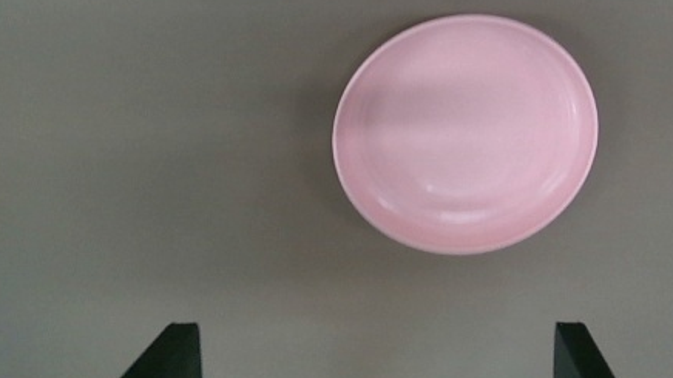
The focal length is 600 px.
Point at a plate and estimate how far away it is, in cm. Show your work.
Location: (465, 125)
Opposite edges: (334, 134), (596, 134)
Span in pixels = 596 - 334 = 262 px
Physical span ~ 19.7 cm
Distance = focal length * physical span / span in pixels = 600 * 19.7 / 262 = 45.1 cm
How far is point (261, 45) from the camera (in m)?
0.431
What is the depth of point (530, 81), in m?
0.449
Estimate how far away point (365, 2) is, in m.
0.424
